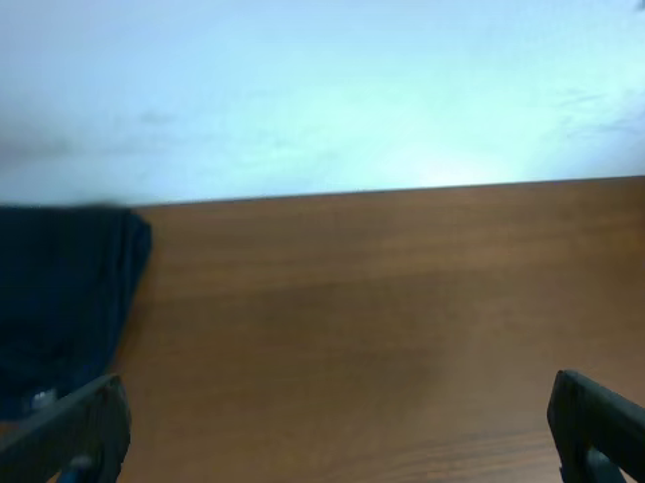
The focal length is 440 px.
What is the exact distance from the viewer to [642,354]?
618 millimetres

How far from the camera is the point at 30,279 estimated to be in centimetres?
53.9

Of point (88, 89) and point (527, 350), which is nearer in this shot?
point (88, 89)

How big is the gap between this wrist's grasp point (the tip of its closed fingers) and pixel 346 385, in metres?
0.48

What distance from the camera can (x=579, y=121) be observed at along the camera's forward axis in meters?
0.62

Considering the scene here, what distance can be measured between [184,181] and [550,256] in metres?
0.57

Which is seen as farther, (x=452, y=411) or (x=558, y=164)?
(x=558, y=164)

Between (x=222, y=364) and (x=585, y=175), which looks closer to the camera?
(x=222, y=364)

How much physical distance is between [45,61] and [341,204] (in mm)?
412

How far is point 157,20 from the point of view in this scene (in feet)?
1.33

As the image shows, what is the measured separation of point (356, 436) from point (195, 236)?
347mm

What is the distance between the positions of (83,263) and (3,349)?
122 mm

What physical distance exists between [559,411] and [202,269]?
1.848ft

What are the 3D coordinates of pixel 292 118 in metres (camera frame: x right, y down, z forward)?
(-0.036, -0.150, 0.536)

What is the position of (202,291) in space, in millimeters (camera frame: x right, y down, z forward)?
(-160, 68, 594)

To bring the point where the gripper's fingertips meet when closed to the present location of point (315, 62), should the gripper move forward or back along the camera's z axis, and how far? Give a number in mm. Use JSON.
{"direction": "forward", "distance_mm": 372}

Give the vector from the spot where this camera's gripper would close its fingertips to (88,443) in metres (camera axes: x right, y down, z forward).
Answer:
(-0.048, 0.004, -0.012)

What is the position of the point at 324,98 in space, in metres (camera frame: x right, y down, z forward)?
(0.003, -0.169, 0.515)

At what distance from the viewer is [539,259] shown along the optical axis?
2.234ft

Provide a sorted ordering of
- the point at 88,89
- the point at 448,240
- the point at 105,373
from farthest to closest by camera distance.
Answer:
the point at 448,240
the point at 105,373
the point at 88,89

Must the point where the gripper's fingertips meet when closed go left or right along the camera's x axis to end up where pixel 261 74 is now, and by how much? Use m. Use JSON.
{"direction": "left", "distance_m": 0.069}

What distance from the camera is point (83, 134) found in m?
0.51

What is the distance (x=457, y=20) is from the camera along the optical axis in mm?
447

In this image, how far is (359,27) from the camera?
0.44 m

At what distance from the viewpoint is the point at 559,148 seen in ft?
2.21

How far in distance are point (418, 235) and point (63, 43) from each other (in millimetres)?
502

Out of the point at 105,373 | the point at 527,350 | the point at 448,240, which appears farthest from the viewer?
the point at 448,240
